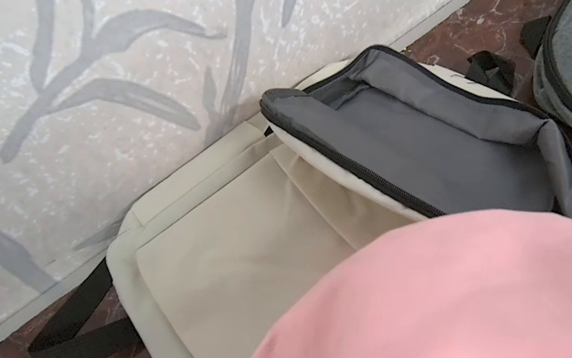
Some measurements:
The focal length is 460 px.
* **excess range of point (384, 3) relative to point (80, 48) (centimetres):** 16.8
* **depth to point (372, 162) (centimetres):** 37.0
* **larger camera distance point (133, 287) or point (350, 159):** point (133, 287)
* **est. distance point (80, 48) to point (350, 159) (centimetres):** 23.2
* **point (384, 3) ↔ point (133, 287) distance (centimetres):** 41.3
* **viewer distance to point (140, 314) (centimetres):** 40.1
